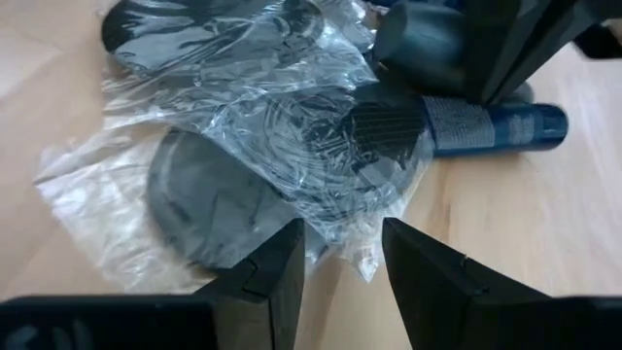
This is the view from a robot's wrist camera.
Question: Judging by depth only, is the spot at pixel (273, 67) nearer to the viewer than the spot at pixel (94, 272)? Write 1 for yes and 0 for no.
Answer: 0

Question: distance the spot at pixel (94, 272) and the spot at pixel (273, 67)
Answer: It's about 4.1 in.

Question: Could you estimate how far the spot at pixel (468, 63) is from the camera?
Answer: Maybe 5.8 in.

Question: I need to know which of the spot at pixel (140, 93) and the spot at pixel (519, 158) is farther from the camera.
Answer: It would be the spot at pixel (519, 158).

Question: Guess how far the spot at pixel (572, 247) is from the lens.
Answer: Around 6.7 in.

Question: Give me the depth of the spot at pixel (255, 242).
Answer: The depth is 4.4 in.

